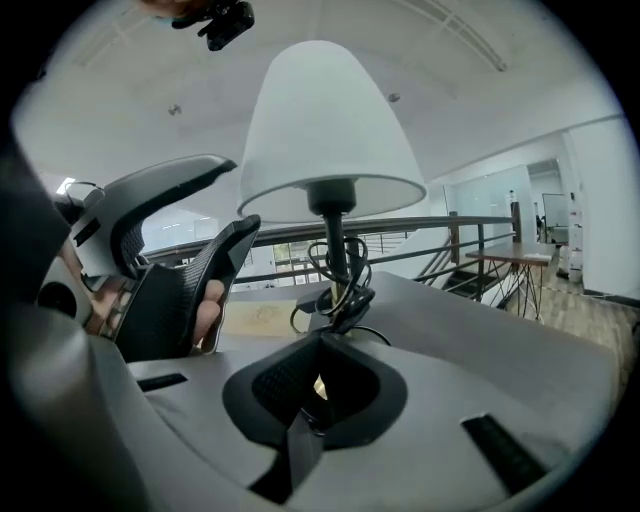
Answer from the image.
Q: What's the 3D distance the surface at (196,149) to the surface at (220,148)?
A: 0.60 meters
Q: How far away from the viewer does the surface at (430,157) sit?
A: 2.65 meters
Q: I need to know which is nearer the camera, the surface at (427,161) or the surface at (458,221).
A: the surface at (458,221)
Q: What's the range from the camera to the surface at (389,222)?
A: 0.83 meters
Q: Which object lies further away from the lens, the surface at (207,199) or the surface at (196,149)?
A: the surface at (207,199)
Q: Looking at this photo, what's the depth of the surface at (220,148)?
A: 2.86 meters
